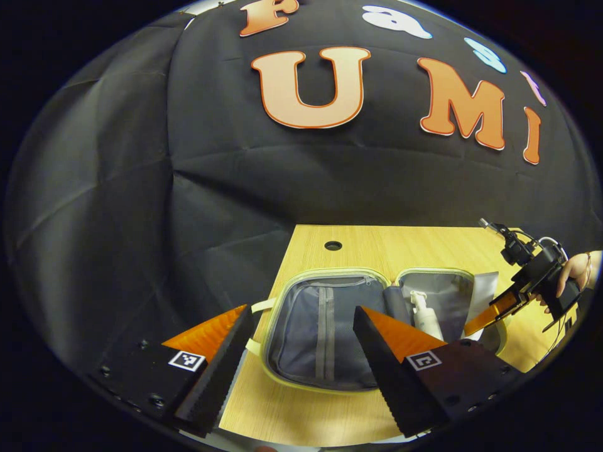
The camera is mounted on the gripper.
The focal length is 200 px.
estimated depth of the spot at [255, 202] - 69.9 cm
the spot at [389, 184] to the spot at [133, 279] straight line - 88.4 cm
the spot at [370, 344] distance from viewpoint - 10.1 cm
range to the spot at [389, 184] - 60.3 cm
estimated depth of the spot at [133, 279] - 43.2 cm
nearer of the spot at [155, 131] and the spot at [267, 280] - the spot at [155, 131]
